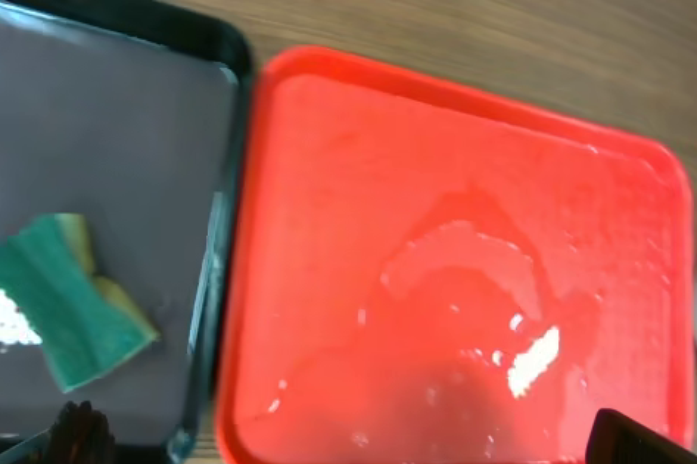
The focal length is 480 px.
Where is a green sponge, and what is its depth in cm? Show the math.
Position in the image: (71, 295)
Opposite edges: (21, 230), (113, 370)
Size in the image = sqrt((113 - 21)^2 + (370 - 230)^2) = 168 px
Physical size: about 8.9 cm
Depth = focal length * physical size / size in the image = 480 * 8.9 / 168 = 25.4 cm
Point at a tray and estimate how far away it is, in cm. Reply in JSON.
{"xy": [469, 280], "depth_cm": 37.0}
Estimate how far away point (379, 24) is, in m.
0.370
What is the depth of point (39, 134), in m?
0.283
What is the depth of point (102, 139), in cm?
29.4
